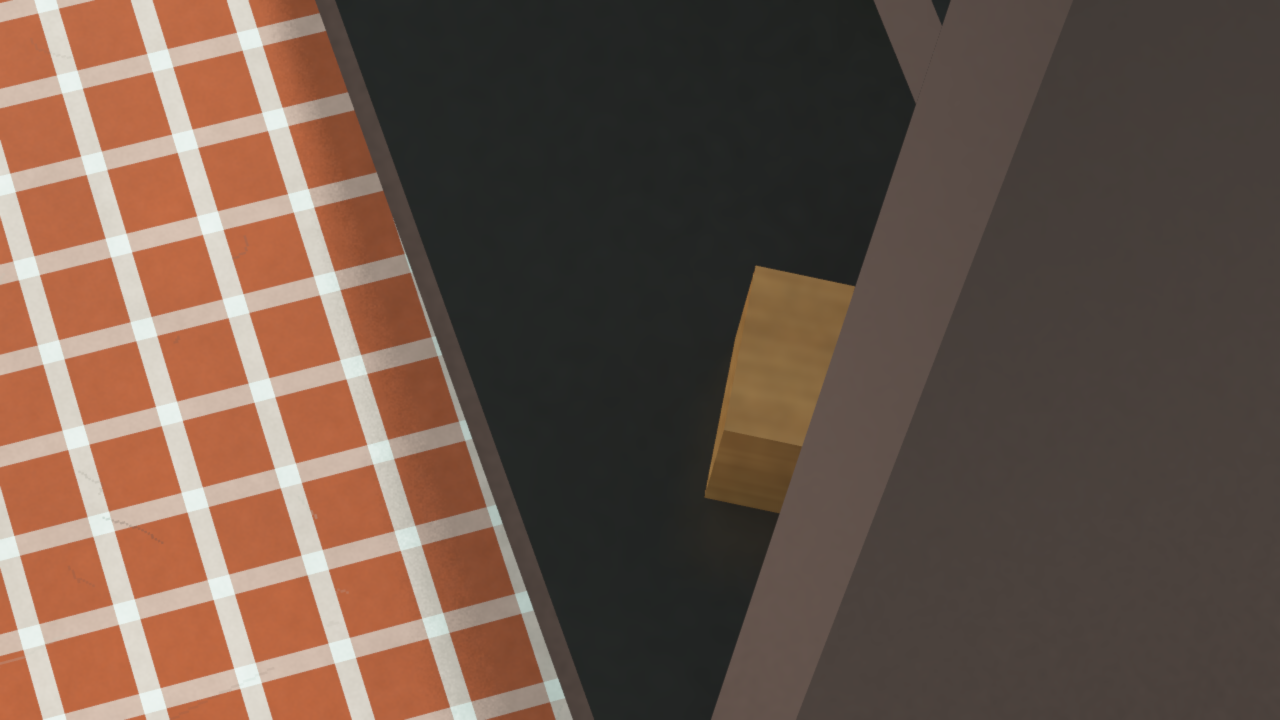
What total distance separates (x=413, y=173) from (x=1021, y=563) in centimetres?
23.5

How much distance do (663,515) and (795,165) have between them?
0.07m

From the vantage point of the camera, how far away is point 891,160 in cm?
81.0

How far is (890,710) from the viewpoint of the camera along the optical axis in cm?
63.3

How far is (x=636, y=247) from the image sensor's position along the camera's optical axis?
31.45 inches

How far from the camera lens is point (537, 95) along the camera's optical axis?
0.81 metres

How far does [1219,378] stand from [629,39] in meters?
0.28

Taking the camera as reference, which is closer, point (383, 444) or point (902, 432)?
point (902, 432)

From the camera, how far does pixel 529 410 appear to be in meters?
0.79

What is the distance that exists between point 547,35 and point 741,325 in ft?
0.24

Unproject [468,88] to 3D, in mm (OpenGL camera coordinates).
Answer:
(-30, 48, -808)

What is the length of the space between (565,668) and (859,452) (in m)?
0.23

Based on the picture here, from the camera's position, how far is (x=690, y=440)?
2.577ft

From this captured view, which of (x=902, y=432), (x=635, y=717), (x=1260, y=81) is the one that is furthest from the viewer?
(x=635, y=717)

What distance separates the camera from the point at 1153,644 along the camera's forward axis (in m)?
0.65

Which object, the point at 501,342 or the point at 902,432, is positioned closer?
the point at 902,432

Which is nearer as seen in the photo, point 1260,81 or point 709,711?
point 1260,81

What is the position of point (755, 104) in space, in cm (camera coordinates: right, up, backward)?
(2.0, 4.5, -81.2)

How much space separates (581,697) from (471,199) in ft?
0.30

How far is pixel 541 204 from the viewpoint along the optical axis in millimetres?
800

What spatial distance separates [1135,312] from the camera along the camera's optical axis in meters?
0.52

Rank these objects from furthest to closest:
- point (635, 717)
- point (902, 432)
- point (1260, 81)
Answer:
1. point (635, 717)
2. point (902, 432)
3. point (1260, 81)

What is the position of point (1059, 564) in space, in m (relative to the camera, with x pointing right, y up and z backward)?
(0.054, -0.026, -0.597)
